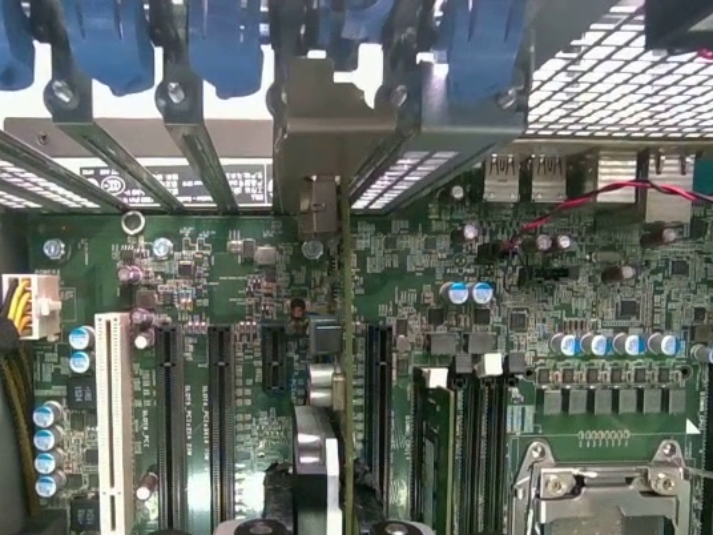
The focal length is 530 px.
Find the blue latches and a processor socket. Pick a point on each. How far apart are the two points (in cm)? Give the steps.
Blue latches: at (105, 39), depth ≈ 8.1 cm
Processor socket: at (605, 513), depth ≈ 21.4 cm
Offset across the image ≈ 20.1 cm
Depth offset = 21.4 - 8.1 = 13.3 cm
Straight-line distance = sqrt(offset across the image^2 + depth offset^2) = sqrt(20.1^2 + 13.3^2) = 24.1 cm
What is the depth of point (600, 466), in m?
0.213
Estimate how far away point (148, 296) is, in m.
0.204
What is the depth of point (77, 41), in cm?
8.2
